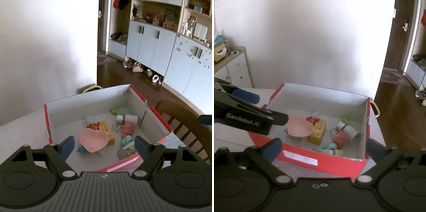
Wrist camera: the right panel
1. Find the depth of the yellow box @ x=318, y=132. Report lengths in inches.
Approximately 15.0 in.
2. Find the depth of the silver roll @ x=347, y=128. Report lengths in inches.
Approximately 15.1 in.
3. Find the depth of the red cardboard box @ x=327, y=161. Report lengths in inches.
Approximately 10.6 in.
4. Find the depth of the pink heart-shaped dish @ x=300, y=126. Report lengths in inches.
Approximately 14.6 in.
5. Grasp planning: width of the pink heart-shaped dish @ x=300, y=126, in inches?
Approximately 2.9 in.
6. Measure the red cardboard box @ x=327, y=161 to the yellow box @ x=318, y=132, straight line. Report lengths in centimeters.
Approximately 12.4 cm.
